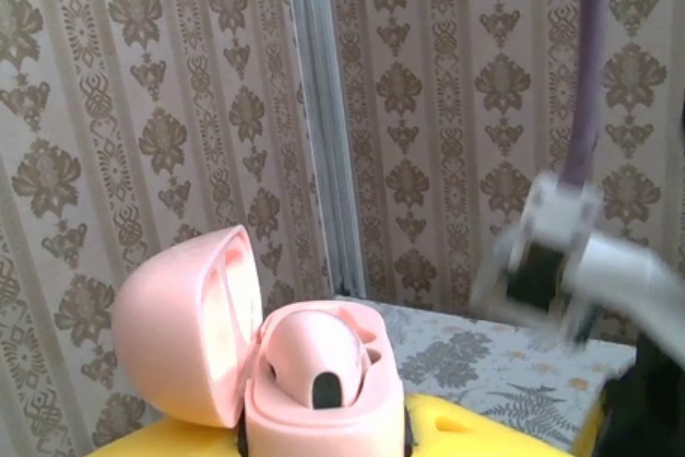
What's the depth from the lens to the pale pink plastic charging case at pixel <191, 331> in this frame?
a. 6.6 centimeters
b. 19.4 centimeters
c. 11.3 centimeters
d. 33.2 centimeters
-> a
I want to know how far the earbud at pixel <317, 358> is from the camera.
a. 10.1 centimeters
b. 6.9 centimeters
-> b
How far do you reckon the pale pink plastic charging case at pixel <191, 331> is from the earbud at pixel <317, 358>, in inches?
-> 0.6 inches.
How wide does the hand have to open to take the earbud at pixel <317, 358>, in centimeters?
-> 1.3 centimeters.
